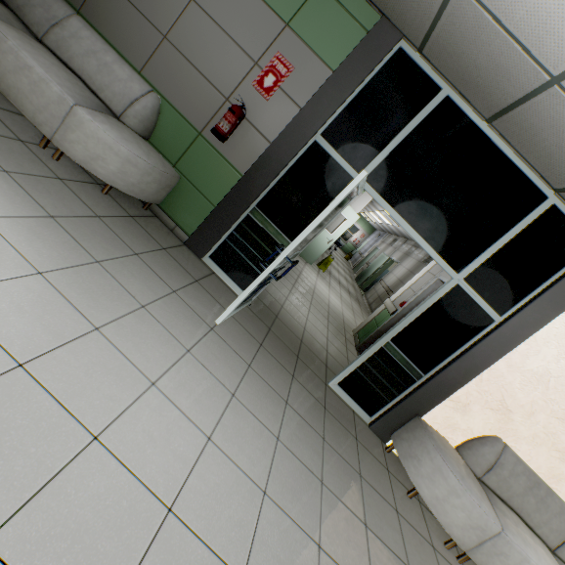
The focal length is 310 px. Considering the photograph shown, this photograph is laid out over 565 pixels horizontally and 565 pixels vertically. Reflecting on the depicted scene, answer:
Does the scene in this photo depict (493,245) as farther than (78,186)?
Yes

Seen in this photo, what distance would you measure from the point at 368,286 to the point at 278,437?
13.8m

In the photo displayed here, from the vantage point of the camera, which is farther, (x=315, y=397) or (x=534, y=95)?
(x=315, y=397)

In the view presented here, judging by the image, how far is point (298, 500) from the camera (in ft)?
7.34

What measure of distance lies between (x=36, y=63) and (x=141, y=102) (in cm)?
92

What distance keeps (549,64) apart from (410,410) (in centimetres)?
357

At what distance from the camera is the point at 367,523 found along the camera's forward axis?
262 cm

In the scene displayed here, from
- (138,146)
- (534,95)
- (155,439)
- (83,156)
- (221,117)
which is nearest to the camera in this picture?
(155,439)

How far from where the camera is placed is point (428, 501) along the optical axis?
3310mm

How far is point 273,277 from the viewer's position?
2935 mm

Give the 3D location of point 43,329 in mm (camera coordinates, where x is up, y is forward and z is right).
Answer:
(-257, 1743, -1312)

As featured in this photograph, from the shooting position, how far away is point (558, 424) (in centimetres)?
367

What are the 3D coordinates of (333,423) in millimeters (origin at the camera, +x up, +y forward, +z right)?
(-1513, 3422, 554)

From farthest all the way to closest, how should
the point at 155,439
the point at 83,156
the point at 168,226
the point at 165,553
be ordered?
the point at 168,226 → the point at 83,156 → the point at 155,439 → the point at 165,553

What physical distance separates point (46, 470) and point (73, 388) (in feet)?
1.33

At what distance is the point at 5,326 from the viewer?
5.26 feet

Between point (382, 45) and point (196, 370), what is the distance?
364 centimetres

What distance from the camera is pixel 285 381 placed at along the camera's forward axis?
3.31 metres

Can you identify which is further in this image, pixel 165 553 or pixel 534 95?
pixel 534 95

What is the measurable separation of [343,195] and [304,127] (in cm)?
128

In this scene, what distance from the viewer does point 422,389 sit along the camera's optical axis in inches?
150

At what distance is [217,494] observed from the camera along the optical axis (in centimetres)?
182

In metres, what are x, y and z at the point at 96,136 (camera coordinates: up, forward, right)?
(1.41, 2.97, -1.79)
